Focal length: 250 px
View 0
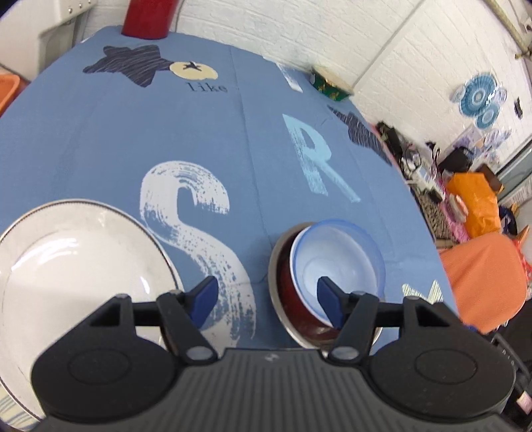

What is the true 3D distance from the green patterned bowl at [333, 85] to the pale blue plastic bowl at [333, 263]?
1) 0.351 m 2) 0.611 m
2

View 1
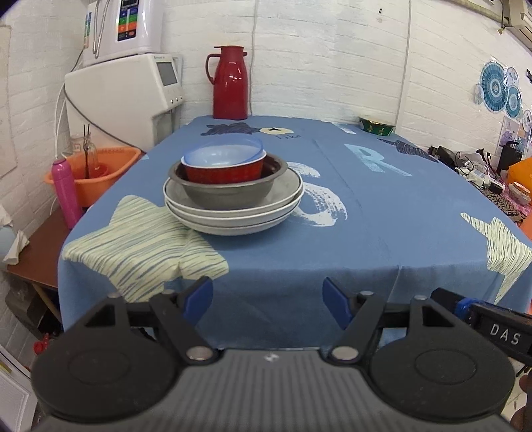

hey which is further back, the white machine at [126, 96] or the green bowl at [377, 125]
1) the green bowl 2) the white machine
1

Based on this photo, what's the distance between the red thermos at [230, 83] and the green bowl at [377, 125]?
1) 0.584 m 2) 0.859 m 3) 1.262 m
1

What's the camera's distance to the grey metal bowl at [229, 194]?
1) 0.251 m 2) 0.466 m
1

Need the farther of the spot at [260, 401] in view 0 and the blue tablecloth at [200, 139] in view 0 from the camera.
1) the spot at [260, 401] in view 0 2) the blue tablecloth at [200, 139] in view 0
2

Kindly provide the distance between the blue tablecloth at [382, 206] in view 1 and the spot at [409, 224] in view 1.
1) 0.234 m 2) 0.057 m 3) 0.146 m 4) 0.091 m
2

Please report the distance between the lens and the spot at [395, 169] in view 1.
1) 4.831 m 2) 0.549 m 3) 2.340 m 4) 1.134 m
2

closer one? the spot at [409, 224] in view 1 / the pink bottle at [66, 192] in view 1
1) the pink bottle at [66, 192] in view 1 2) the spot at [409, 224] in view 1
2

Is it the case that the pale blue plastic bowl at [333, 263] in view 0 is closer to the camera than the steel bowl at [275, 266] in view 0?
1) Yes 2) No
2

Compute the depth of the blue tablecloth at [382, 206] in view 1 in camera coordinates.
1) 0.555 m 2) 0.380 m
2

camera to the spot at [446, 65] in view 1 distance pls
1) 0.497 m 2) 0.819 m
2

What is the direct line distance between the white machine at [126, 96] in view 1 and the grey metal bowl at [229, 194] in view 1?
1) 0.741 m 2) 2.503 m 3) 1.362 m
1

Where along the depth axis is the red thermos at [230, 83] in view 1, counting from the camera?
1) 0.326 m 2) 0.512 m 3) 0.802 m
3

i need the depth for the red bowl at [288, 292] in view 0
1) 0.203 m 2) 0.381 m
1

